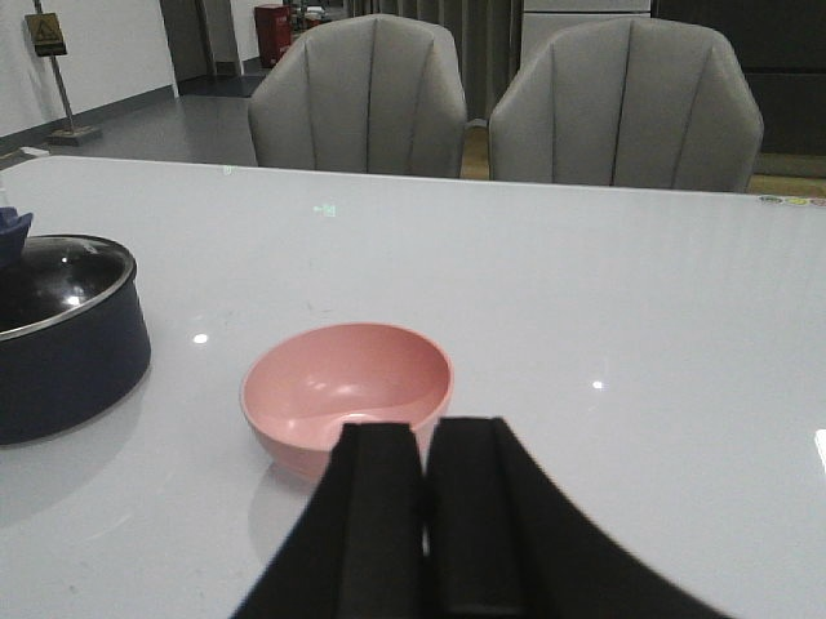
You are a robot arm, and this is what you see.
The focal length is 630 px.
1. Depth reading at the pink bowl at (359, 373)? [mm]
460
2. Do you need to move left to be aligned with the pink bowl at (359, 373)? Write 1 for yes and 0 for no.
1
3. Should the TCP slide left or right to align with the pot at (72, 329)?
left
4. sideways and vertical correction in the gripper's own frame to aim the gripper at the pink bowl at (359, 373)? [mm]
left by 41 / down by 144
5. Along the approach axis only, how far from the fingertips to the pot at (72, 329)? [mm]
296
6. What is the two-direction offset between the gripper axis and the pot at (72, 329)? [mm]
left by 231 / down by 102
